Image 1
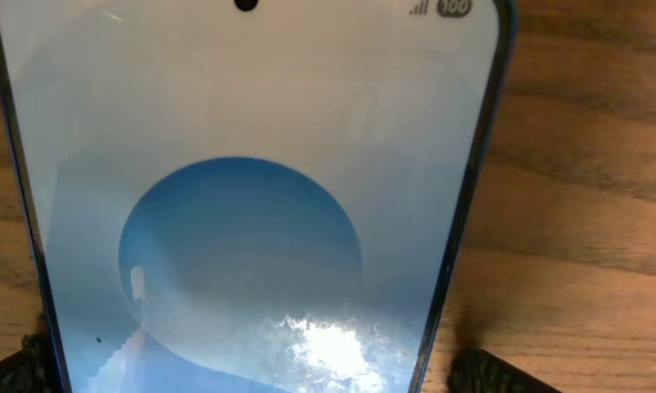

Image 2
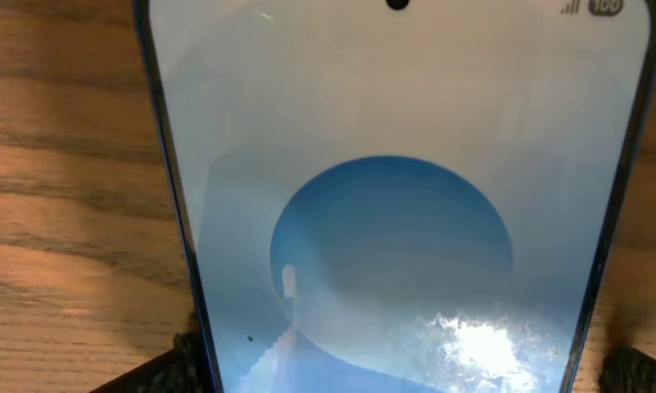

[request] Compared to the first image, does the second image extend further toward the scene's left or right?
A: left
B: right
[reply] A
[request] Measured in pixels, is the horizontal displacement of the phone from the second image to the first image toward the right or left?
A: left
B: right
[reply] A
